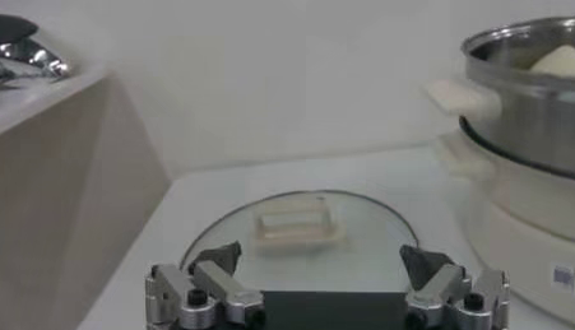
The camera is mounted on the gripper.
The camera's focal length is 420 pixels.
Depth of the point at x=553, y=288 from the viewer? 337 mm
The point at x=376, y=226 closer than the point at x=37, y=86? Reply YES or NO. YES
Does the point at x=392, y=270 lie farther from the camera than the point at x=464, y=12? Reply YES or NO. NO
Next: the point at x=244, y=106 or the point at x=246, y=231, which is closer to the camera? the point at x=246, y=231
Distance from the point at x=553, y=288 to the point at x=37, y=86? 664 mm
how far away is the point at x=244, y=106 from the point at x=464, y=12 374 mm
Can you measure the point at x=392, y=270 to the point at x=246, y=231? 198 mm
